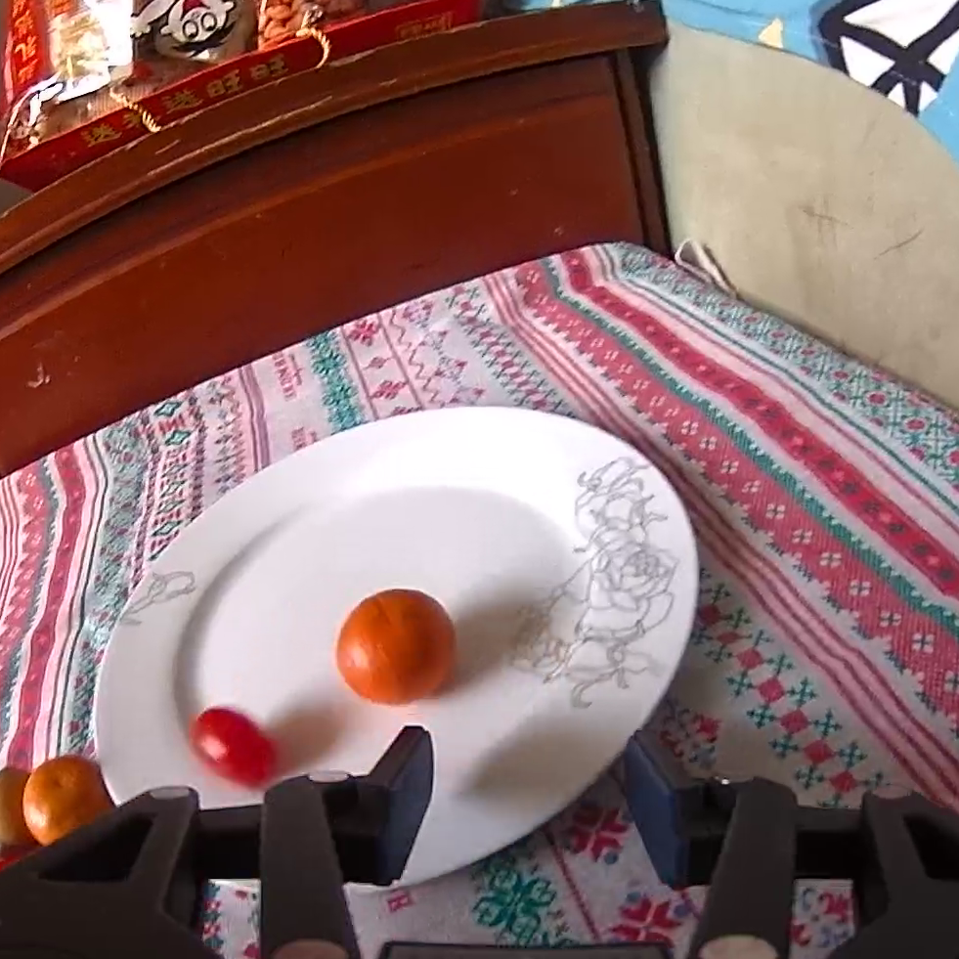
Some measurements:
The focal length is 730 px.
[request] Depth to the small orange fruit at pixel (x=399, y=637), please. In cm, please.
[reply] 19 cm
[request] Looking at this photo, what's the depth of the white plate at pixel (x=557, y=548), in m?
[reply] 0.24 m
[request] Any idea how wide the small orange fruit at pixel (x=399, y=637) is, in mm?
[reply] 33 mm
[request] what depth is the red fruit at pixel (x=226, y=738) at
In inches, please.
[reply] 7 in
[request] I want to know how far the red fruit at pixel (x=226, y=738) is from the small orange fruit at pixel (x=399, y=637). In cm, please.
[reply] 6 cm
